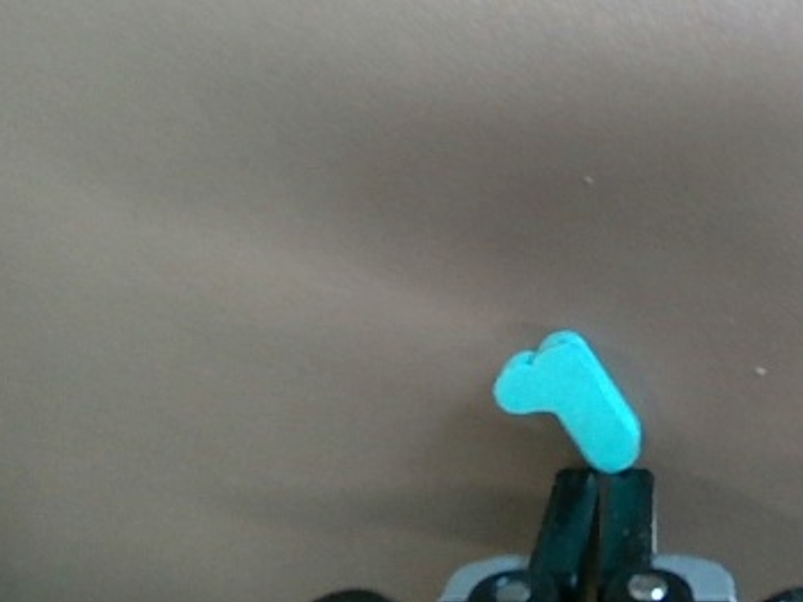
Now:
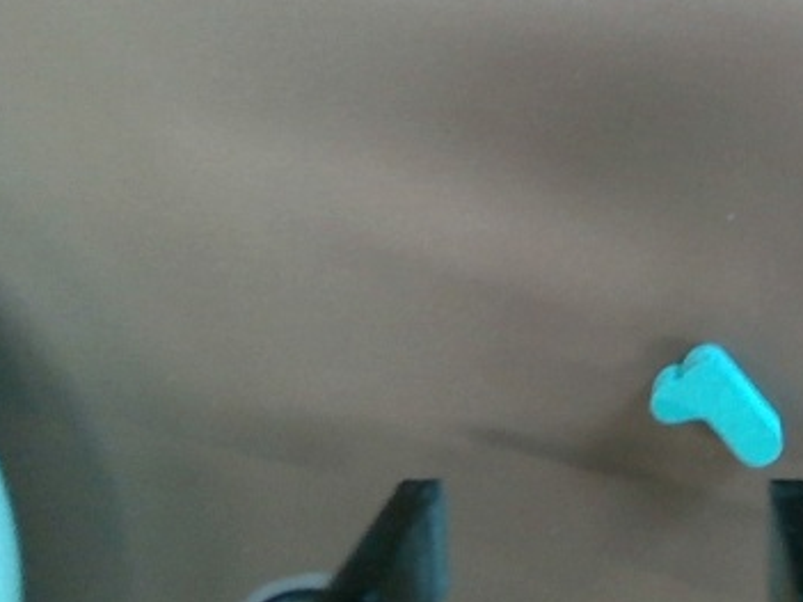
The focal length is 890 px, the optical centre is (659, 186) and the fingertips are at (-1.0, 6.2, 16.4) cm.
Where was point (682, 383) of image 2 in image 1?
[534, 368]
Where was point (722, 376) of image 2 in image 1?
[579, 365]
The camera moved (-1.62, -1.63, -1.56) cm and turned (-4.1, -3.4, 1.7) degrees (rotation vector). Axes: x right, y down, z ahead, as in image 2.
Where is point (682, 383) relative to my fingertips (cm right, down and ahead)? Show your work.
Same point in image 1: (534, 368)
Lens distortion: small
With the camera's turn undone = (534, 368) rotated by (4.1, 3.4, -1.7) degrees = (593, 304)
Parallax in x = 593 − 682 = -89 px
Pixels from centre = 593 − 659 = -66 px
Depth = (focal length × move right − pixels from centre × move ahead) ÷ parallax = (890 × (-1.62) − (-66) × (-1.56)) ÷ (-89) = (-1441.8 − 102.96) ÷ (-89) = -1544.76 ÷ (-89) = 17.4 cm
Right of the camera = (x − centre x) × depth ÷ focal length = (682 − 659) × 17.4 ÷ 890 = 0.4 cm
Down from the camera = (y − centre y) × depth ÷ focal length = (383 − 186) × 17.4 ÷ 890 = 3.9 cm
Offset = (right, down, depth) − fingertips = (0.4, 3.9, 17.4) − (-1.0, 6.2, 16.4) = (1.4, -2.3, 1.0) cm
Between the fingers? no
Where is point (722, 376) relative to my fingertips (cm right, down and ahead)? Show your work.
Same point in image 1: (579, 365)
Lens distortion: small
With the camera's turn undone = (579, 365) rotated by (4.1, 3.4, -1.7) degrees = (637, 301)
Parallax in x = 637 − 722 = -85 px
Pixels from centre = 637 − 659 = -22 px
Depth = (focal length × move right − pixels from centre × move ahead) ÷ parallax = (890 × (-1.62) − (-22) × (-1.56)) ÷ (-85) = (-1441.8 − 34.32) ÷ (-85) = -1476.12 ÷ (-85) = 17.4 cm
Right of the camera = (x − centre x) × depth ÷ focal length = (722 − 659) × 17.4 ÷ 890 = 1.2 cm
Down from the camera = (y − centre y) × depth ÷ focal length = (376 − 186) × 17.4 ÷ 890 = 3.7 cm
Offset = (right, down, depth) − fingertips = (1.2, 3.7, 17.4) − (-1.0, 6.2, 16.4) = (2.2, -2.5, 1.0) cm
Between the fingers? no
